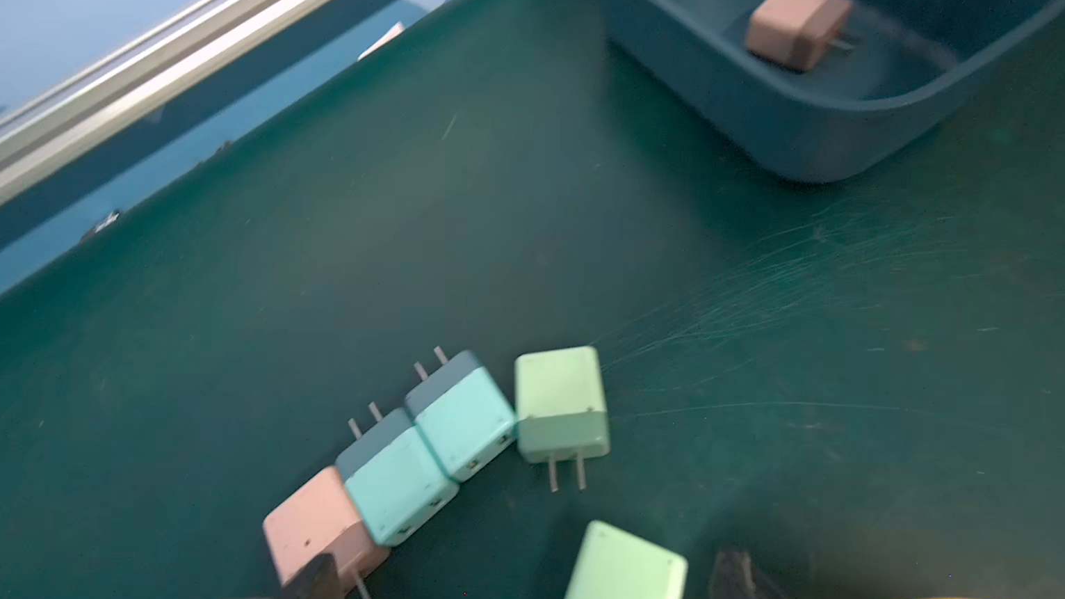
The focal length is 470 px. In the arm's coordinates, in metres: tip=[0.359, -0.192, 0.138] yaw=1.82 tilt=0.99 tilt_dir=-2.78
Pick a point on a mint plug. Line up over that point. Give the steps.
Mint plug: at (625, 590)
Spot straight below the gripper: (573, 556)
Gap right in the image ≈ 0.019 m
Gap up in the image ≈ -0.010 m
Image right, in the arm's axes = (cos(yaw), sin(yaw)) = (cos(1.82), sin(1.82)) = (-0.247, 0.969)
Image up, in the arm's axes = (-sin(yaw), cos(yaw)) = (-0.969, -0.247)
Move = gap right × image right + gap up × image up = 0.019 × (-0.247, 0.969) + (-0.010) × (-0.969, -0.247) = (0.005, 0.021) m
Goal = tip + move = (0.359, -0.192) + (0.005, 0.021) = (0.364, -0.171) m
Distance to move = √(0.005² + 0.021²) = 0.022 m
Lined up before moving (within 0.02 m)? 0.022 ≥ 0.02, so no
